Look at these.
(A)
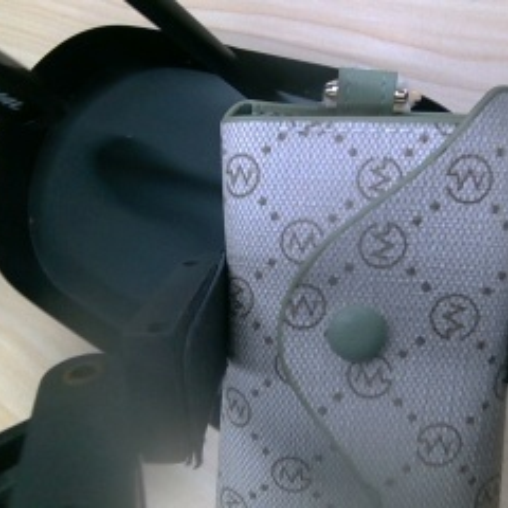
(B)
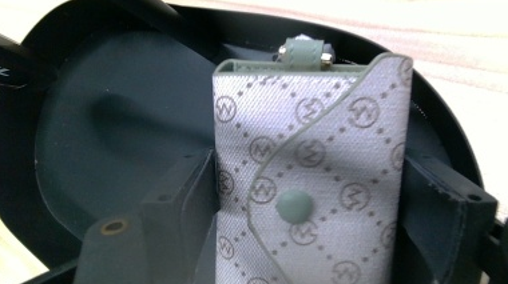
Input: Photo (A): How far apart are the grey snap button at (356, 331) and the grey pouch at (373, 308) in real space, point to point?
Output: 0.5 cm
